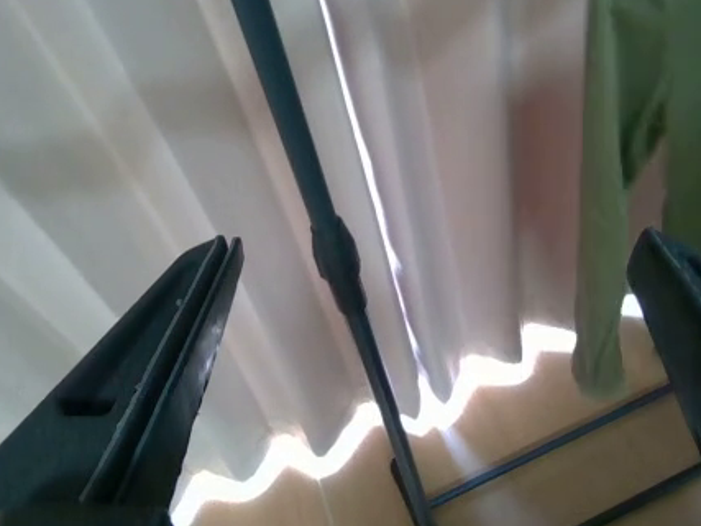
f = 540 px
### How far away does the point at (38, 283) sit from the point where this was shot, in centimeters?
I'd say 64.6 cm.

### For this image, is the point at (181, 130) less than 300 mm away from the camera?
no

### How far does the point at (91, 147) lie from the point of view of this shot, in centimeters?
I'd estimate 56.7 cm.

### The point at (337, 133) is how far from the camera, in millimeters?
614 mm from the camera.

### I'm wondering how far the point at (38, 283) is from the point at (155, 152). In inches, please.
Best guess: 8.7 in.

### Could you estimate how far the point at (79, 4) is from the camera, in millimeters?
478 mm, roughly.

